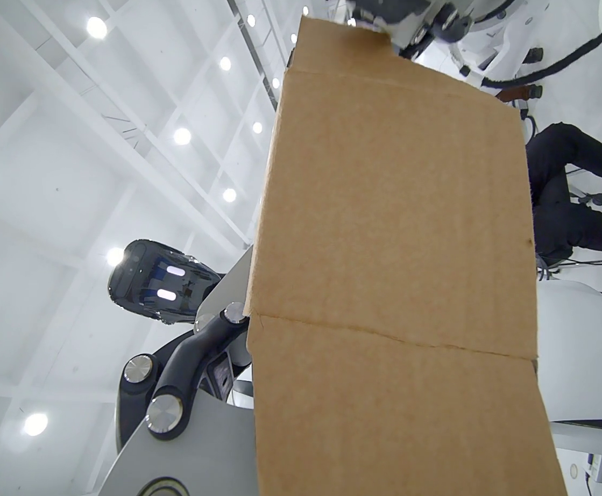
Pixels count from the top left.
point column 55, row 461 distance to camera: 3.67 m
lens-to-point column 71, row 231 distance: 3.48 m
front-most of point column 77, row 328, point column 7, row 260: point column 7, row 260
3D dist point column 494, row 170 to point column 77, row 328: 5.32 m
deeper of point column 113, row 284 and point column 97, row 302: point column 97, row 302
